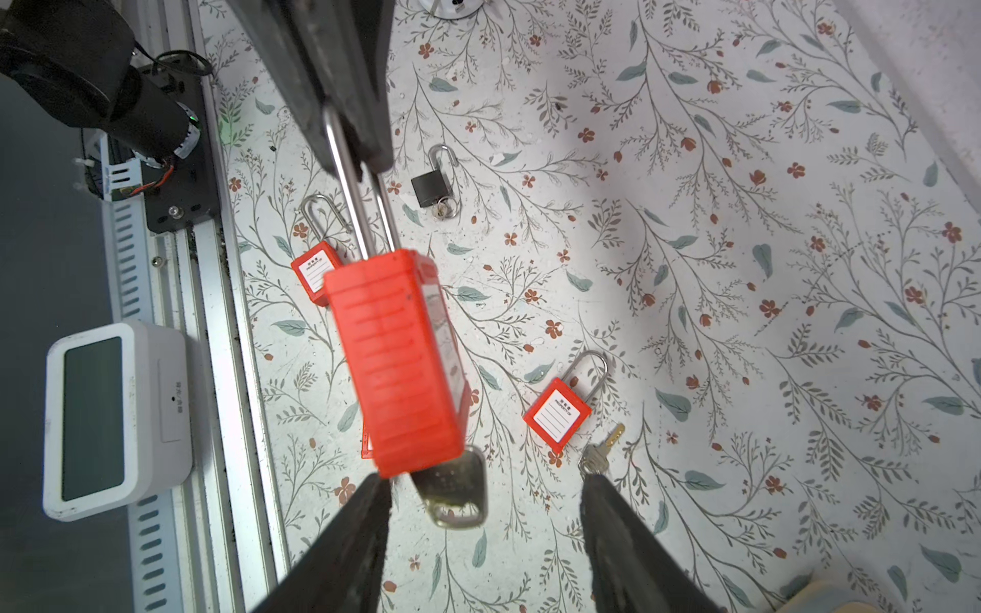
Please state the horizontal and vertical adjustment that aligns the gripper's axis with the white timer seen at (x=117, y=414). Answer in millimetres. left 288 millimetres, down 112 millimetres
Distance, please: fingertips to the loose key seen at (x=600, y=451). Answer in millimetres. approx 238 millimetres
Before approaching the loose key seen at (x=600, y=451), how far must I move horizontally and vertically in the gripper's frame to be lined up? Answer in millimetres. right 100 millimetres, down 158 millimetres
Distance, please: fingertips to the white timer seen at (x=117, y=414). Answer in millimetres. approx 340 millimetres
